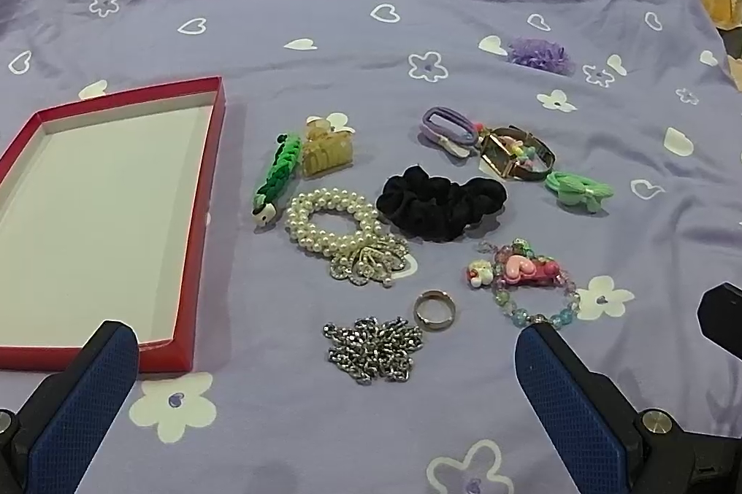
If a robot wrongly reported which side of the watch the green clip is on, what did it report, right or left?
Right
Where should a robot be, left or right of the green bow, to push it away from the side edge of the picture it's nearest?
Right
To fix the centring error on the green bow, should the camera be rotated left or right?
Right
Pushed sideways the short way to the frame's border, which border does the watch hit, left or right?
Right
A horizontal scan of the image sees the black scrunchie before the green clip. At which edge, right or left, does the scan finish?
Left
